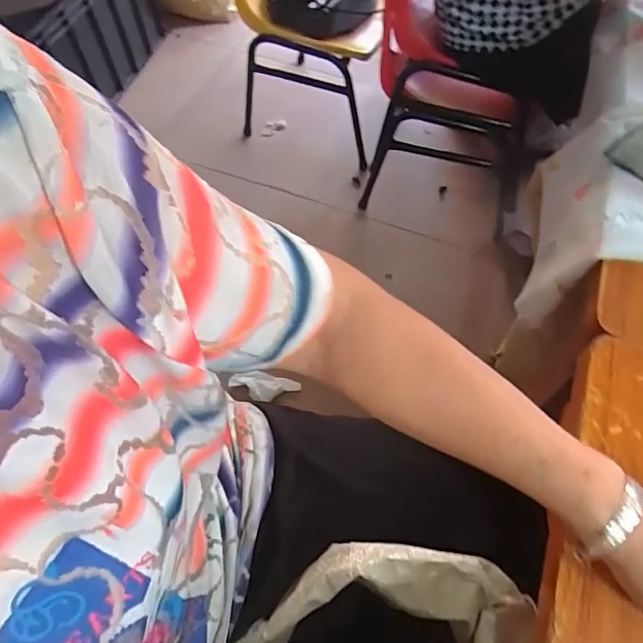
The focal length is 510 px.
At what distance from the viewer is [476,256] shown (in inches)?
46.58

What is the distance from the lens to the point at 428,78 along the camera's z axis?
89.7cm

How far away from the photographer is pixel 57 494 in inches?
8.58

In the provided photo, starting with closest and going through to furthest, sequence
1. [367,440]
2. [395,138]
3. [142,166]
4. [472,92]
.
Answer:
[142,166], [367,440], [472,92], [395,138]

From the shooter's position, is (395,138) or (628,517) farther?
(395,138)

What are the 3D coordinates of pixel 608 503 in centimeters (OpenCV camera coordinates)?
(17.0, 10.8, 29.7)

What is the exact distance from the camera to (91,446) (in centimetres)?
23.2

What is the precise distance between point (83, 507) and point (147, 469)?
0.038 metres

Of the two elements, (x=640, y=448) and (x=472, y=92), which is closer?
(x=640, y=448)

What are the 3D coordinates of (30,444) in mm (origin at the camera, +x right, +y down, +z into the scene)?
(-109, 45, 201)

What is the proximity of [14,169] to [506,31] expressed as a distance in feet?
2.781

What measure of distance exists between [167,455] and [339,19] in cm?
106.4

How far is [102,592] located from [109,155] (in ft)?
0.635

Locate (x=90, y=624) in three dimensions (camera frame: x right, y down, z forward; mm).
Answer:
(-102, 134, 242)

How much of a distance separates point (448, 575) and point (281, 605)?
0.454ft

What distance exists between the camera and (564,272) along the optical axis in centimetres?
50.0

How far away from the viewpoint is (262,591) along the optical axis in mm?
445

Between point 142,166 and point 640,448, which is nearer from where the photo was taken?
point 142,166

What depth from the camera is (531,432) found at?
0.315 metres

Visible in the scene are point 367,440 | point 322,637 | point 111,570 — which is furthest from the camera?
point 322,637

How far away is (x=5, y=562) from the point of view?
22.0 cm

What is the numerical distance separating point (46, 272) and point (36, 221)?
0.021m

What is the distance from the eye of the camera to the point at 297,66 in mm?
1420
